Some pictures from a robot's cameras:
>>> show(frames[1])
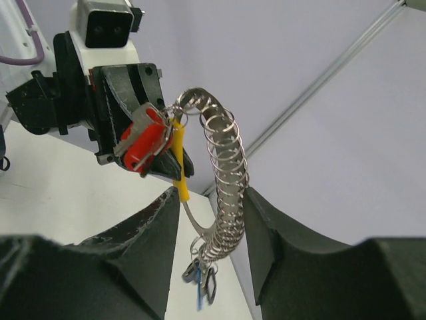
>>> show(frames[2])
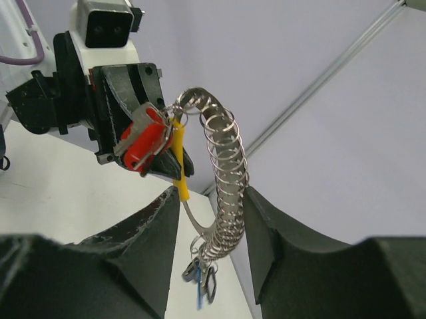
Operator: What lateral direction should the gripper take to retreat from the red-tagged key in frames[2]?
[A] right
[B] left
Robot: [A] right
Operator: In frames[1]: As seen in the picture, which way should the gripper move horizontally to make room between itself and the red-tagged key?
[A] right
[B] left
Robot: [A] right
